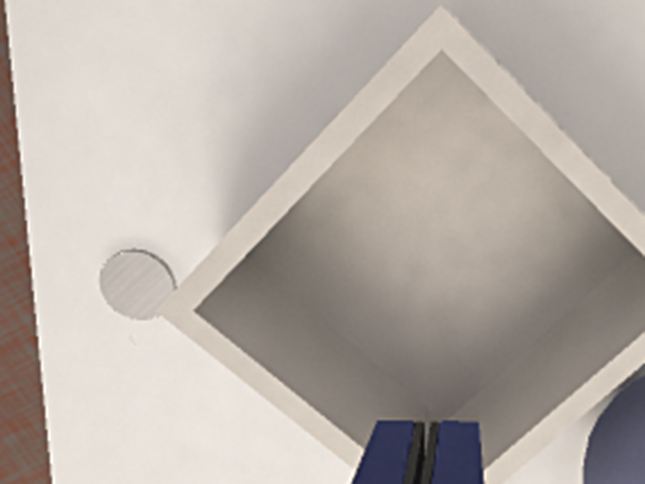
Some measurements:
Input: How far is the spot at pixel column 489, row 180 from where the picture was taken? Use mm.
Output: About 191mm.
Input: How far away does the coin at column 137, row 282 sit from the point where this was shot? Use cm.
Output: 22.2cm from the camera.
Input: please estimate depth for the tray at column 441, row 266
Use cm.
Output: Maybe 20.1cm.
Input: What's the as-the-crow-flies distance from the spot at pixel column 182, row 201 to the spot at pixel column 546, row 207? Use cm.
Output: I get 10.2cm.
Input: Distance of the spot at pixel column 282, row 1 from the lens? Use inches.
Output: Around 7.5in.
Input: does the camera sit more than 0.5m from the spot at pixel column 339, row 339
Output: no
